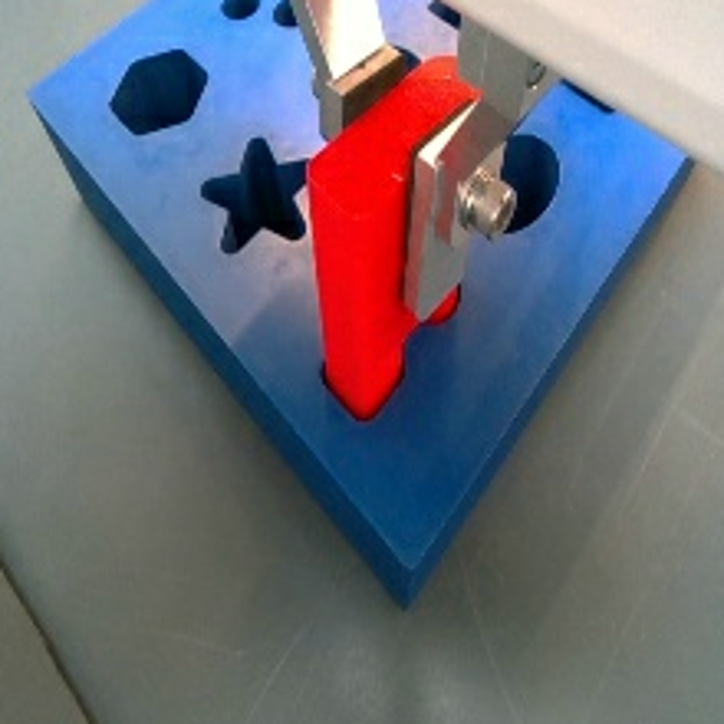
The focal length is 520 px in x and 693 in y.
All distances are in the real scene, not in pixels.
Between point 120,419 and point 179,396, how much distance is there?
2.6 centimetres

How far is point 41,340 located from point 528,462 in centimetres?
22.0

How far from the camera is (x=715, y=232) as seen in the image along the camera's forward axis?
0.248 metres

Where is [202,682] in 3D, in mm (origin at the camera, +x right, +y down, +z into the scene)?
(-56, 84, 180)

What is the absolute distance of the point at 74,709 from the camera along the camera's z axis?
17.0cm

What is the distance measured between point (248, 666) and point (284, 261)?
109 millimetres

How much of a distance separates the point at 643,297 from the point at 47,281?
0.283 m

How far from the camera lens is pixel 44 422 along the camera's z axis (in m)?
0.220

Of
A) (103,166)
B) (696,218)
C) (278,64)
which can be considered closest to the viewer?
(103,166)

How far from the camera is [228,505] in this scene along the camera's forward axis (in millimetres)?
204

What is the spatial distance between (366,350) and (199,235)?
8.8 centimetres

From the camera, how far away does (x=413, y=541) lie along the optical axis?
148 mm

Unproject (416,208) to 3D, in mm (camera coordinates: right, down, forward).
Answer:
(12, -26, 117)

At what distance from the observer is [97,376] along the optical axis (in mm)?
228

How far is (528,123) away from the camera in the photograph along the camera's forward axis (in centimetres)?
21.0

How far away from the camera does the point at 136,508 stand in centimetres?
20.4

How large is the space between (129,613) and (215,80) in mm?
168

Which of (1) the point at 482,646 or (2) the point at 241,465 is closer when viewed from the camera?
(1) the point at 482,646

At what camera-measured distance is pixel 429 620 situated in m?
0.186

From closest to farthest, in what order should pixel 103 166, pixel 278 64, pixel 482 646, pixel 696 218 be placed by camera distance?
pixel 482 646 → pixel 103 166 → pixel 278 64 → pixel 696 218

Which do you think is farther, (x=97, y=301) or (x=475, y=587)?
(x=97, y=301)

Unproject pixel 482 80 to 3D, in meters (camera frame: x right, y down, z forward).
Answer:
(0.024, -0.043, 0.103)

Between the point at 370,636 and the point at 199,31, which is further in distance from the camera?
the point at 199,31
